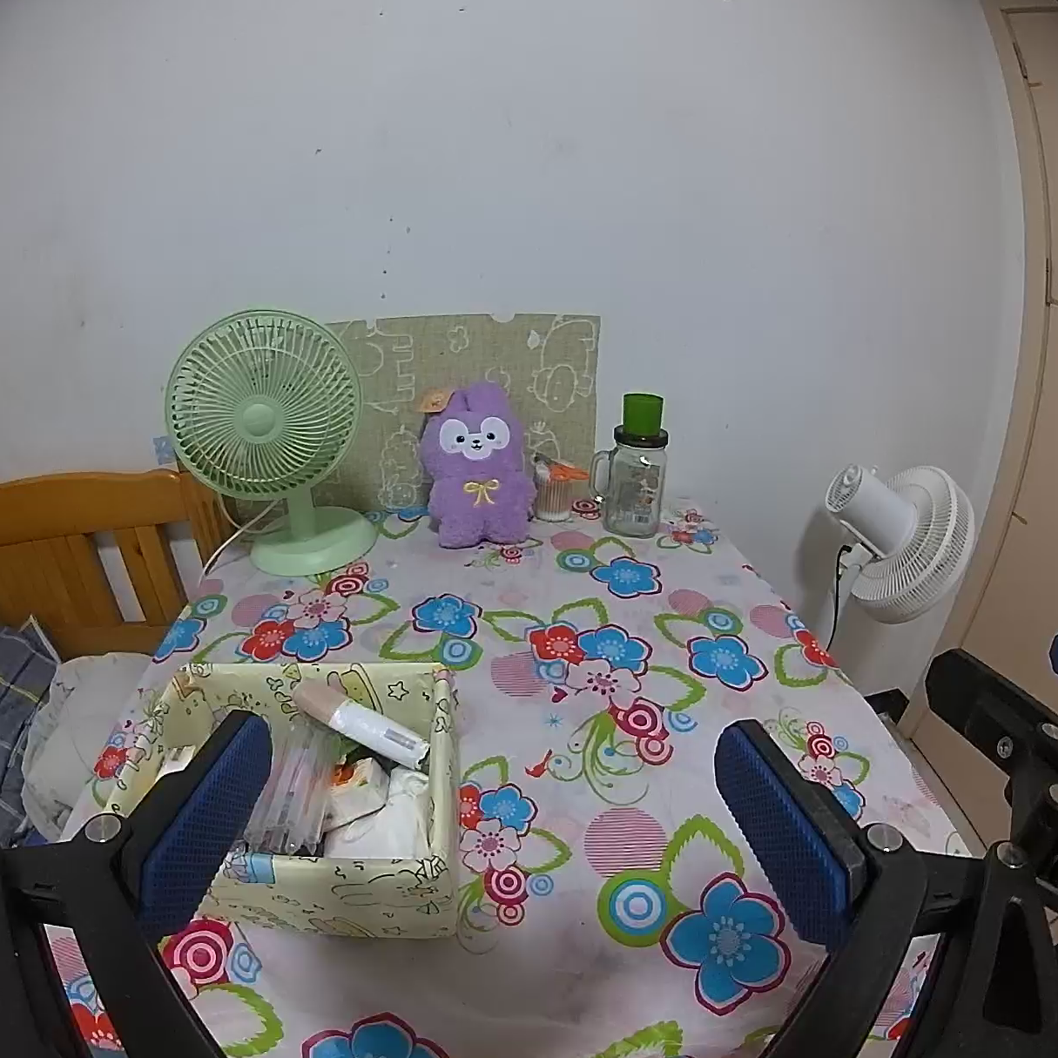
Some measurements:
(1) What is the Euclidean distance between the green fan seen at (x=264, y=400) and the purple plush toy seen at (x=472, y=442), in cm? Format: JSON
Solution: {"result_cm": 27.9}
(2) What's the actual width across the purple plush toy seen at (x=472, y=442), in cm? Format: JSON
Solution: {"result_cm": 12.2}
